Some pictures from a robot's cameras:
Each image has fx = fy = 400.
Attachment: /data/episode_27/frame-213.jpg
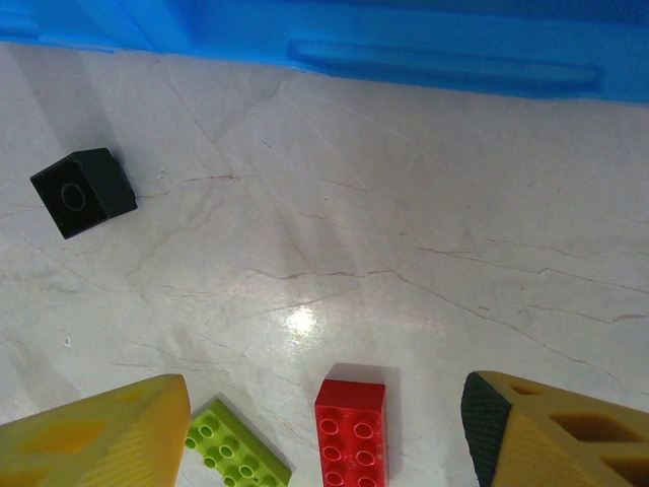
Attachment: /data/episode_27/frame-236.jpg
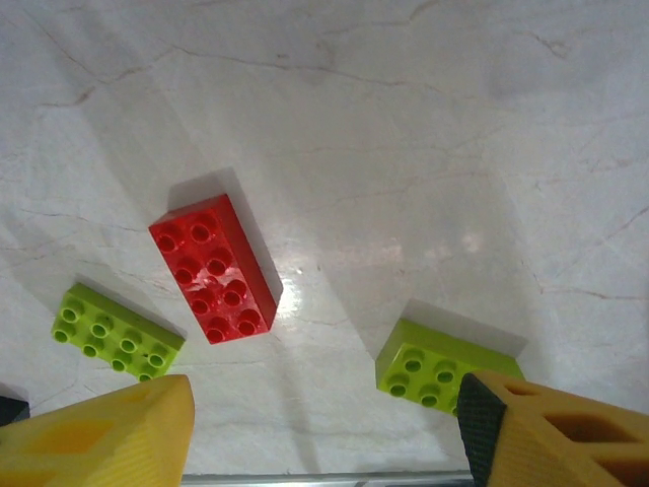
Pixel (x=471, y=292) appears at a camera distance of 0.188 m.
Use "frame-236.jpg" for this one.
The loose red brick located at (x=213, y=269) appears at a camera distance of 0.170 m.
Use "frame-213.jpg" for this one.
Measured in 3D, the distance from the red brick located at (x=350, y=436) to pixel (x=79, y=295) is 0.171 m.
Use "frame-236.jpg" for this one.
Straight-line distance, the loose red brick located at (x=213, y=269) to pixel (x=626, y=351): 0.201 m.
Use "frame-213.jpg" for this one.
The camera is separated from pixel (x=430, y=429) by 0.198 m.
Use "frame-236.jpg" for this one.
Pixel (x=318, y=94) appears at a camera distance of 0.157 m.
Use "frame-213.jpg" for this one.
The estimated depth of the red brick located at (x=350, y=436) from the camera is 0.186 m.
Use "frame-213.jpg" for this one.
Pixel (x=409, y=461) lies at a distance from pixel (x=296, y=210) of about 0.144 m.
